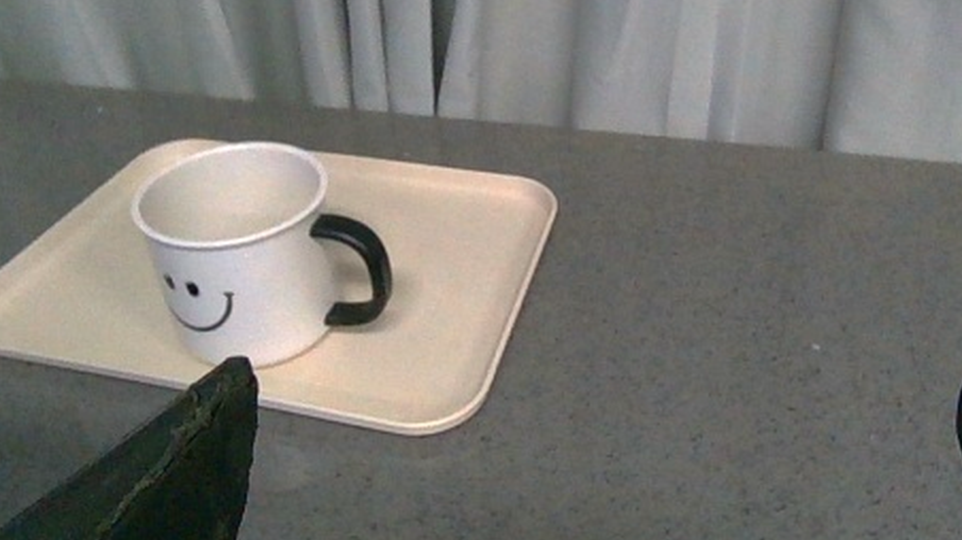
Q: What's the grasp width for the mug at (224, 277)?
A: Probably around 9.8 cm.
